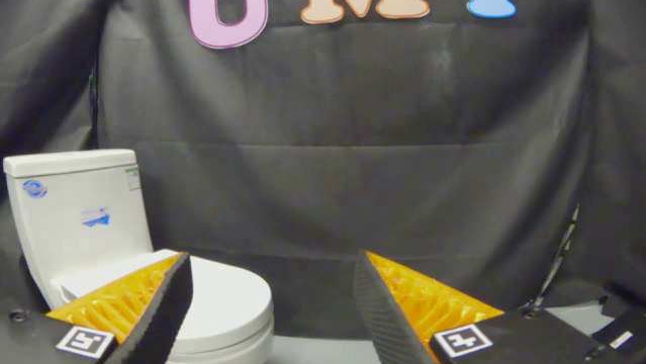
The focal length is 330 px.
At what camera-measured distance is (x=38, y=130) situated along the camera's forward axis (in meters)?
0.694

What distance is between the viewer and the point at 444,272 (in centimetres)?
91.0

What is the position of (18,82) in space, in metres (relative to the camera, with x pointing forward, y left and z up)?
(0.582, 0.835, 0.273)

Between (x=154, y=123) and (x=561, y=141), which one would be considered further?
(x=154, y=123)

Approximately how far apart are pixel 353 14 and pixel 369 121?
325 millimetres

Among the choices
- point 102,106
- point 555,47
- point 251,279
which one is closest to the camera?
point 251,279

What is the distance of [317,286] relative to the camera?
3.141 feet

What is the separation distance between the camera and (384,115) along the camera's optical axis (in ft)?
2.723

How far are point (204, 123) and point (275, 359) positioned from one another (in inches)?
31.41

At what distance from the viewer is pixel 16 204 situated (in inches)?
18.41

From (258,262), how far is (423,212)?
0.501 metres

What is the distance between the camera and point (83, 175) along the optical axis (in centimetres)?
59.3

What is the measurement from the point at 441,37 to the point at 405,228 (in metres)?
0.588

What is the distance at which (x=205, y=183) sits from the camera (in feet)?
3.052

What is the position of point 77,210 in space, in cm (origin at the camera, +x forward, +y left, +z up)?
(58.5, 53.2, -9.9)

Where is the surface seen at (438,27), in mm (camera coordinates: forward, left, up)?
(737, -315, 441)

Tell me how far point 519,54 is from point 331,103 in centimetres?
56.2

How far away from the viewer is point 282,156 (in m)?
0.886

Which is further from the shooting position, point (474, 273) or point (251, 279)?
point (474, 273)

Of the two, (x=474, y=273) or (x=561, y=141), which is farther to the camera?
(x=474, y=273)

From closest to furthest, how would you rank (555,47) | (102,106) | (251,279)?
(251,279) < (555,47) < (102,106)

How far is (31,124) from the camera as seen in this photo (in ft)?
2.173

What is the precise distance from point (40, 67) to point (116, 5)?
1.271 ft
